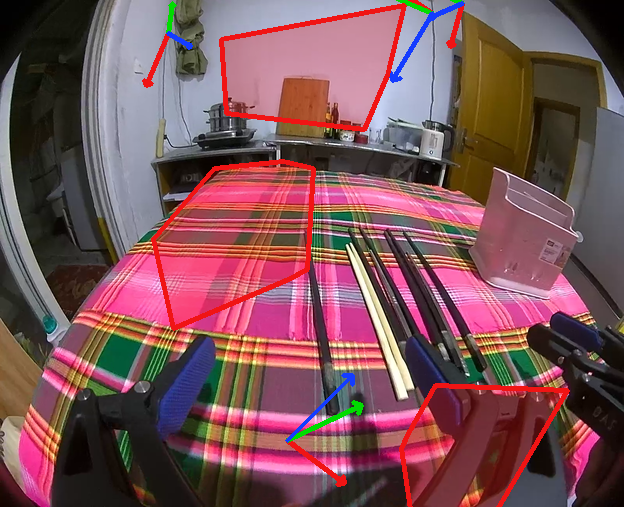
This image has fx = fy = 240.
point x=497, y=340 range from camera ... 172 mm.
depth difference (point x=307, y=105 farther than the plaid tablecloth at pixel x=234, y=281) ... 1092 mm.
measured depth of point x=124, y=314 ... 176 mm.
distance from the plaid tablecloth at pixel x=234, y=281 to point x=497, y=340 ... 268 mm.
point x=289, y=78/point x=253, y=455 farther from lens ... Point x=289, y=78.
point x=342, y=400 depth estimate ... 139 mm.
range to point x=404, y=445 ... 111 mm.
